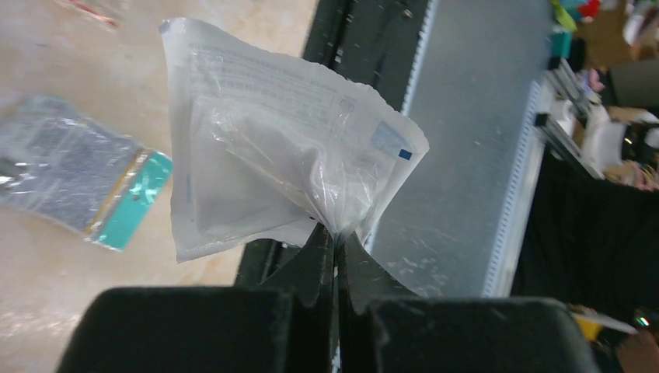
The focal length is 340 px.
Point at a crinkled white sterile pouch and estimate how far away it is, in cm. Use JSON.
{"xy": [288, 155], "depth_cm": 11.8}
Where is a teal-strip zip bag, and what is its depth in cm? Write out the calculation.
Pixel: (78, 187)
Edges: (47, 217), (97, 123)
Size in the image = √((97 - 47)² + (217 - 123)²) = 106 px
Physical size ≈ 6.9 cm
Depth = focal length · physical size / size in the image = 340 · 6.9 / 106 = 22.1 cm
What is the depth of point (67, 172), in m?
0.22
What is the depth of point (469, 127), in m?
0.53
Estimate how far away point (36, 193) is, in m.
0.21
